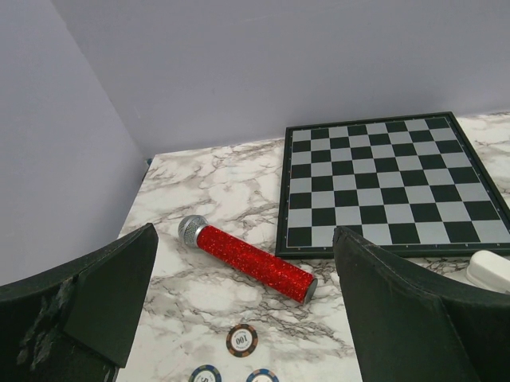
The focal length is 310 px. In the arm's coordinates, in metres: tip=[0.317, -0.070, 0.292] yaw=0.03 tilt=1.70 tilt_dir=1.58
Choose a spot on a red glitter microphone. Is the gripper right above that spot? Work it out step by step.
Red glitter microphone: pixel (269, 270)
Spot straight below the gripper: below the image
Offset right in the image ≈ -0.019 m
Offset up in the image ≈ 0.136 m
Image right, in the arm's axes = (cos(yaw), sin(yaw)) = (cos(0.03), sin(0.03)) = (1.000, 0.030)
Image up, in the arm's axes = (-sin(yaw), cos(yaw)) = (-0.030, 1.000)
Move = offset right × image right + offset up × image up = -0.019 × (1.000, 0.030) + 0.136 × (-0.030, 1.000) = (-0.023, 0.135) m
Goal = tip + move = (0.317, -0.070) + (-0.023, 0.135) = (0.294, 0.065) m
Length of the move = √((-0.023)² + 0.135²) = 0.137 m
Lined up (within 0.02 m)? 0.137 ≥ 0.02, so no
